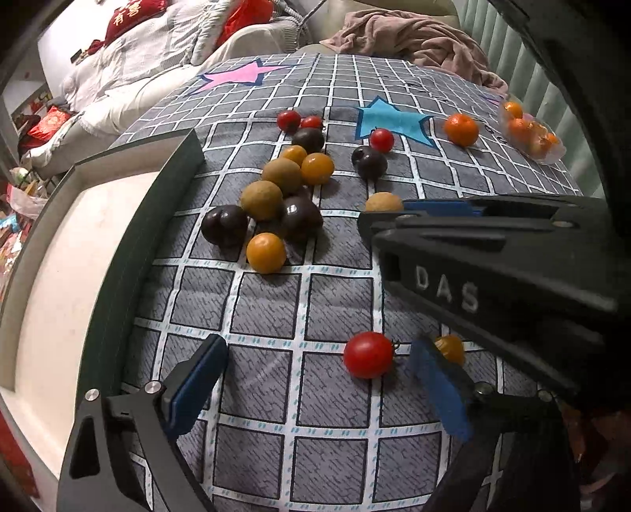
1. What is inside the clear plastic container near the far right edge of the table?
Small orange tomatoes
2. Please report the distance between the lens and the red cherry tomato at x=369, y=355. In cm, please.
9.6 centimeters
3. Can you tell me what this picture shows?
It shows a black gripper over a grey checked surface with small round produce, two star-shaped cutouts and a shallow tray, with fabric-covered seating in the background.
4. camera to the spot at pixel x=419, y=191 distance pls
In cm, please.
16.7 centimeters
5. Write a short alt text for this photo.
Small tomatoes and other round produce are scattered on a grey checked cloth in front of a gripper.
